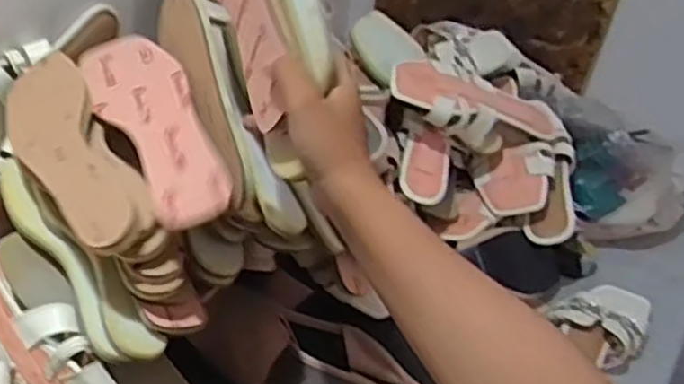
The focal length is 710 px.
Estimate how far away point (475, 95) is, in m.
0.870
